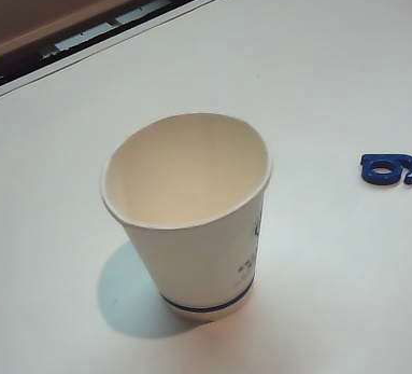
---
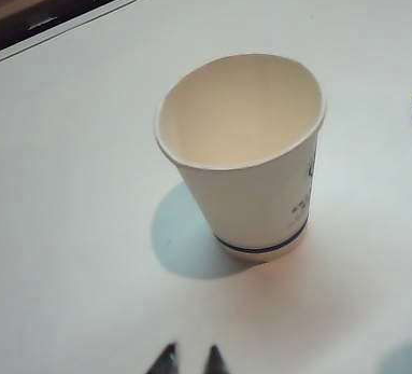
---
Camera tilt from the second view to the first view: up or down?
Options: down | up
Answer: up
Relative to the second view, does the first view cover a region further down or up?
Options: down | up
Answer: up
